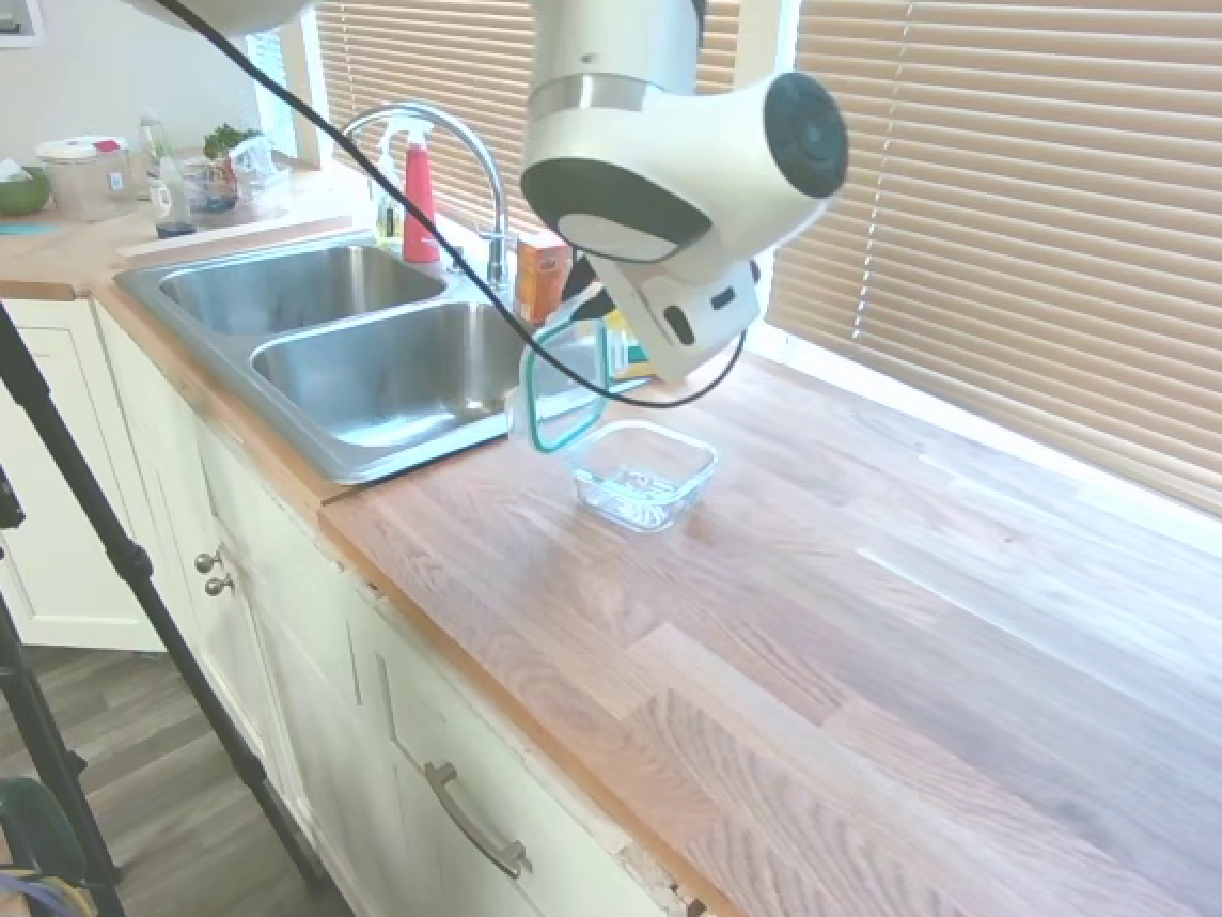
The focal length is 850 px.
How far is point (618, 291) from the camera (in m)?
0.66
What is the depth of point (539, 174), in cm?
45.6
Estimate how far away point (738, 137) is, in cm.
43.9
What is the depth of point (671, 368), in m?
0.65
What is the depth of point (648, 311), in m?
0.64
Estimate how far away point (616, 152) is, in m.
0.44
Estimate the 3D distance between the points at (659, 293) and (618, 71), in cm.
16.7
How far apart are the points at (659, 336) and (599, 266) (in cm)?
7.4
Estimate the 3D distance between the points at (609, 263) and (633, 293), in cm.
3.0
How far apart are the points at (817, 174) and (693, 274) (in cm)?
12.3
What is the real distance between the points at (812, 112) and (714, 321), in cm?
17.0
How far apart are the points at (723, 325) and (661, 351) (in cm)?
7.0
